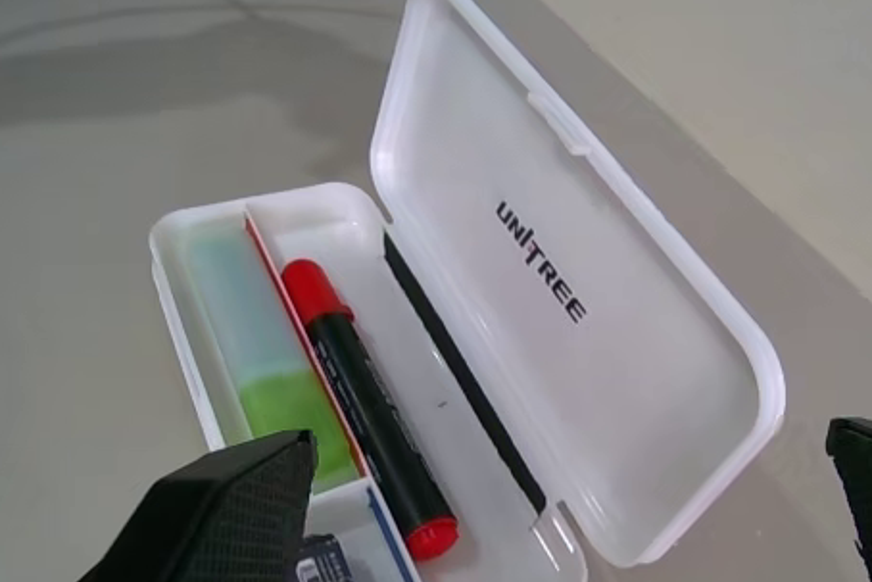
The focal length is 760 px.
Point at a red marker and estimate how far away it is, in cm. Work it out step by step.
Position in the image: (423, 517)
Edge pixels: (346, 418), (389, 396)
Apparent size = √((389 − 346)² + (418 − 396)²) = 48 px
Physical size ≈ 1.5 cm
Depth = focal length × physical size / apparent size = 760 × 1.5 / 48 = 23.8 cm
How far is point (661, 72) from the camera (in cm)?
48.9
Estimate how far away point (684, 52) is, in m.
0.513
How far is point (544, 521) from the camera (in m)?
0.248
